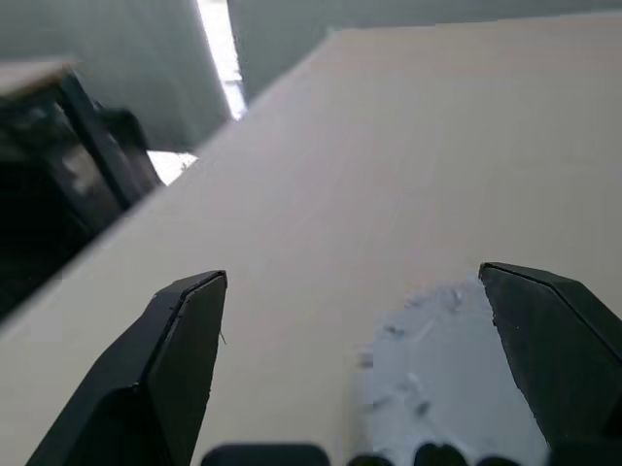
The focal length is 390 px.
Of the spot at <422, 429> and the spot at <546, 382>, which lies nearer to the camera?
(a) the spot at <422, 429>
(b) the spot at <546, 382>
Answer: b
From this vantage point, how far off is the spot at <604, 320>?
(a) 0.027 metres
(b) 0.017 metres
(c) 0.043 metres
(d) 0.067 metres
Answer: d
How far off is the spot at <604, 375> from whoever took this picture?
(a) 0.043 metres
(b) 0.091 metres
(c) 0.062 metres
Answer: c
